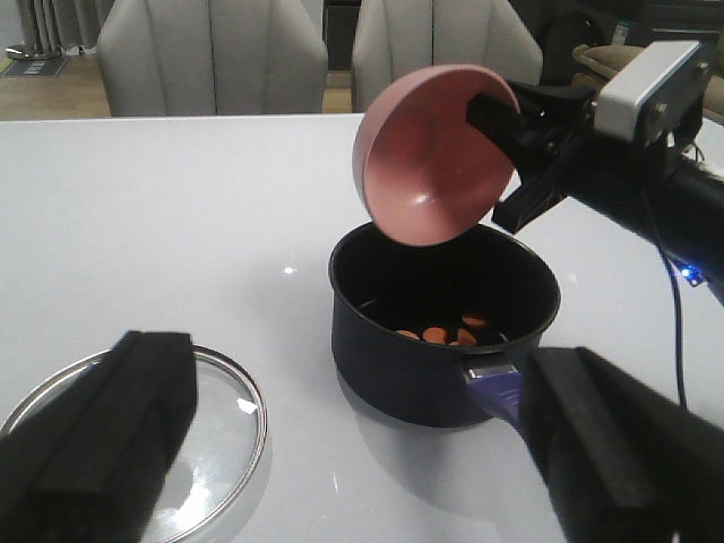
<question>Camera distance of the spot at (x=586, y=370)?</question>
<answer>Approx. 10 centimeters</answer>
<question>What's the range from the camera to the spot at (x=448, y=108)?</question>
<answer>Approx. 41 centimeters</answer>
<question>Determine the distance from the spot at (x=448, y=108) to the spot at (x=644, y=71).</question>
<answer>Approx. 15 centimeters</answer>
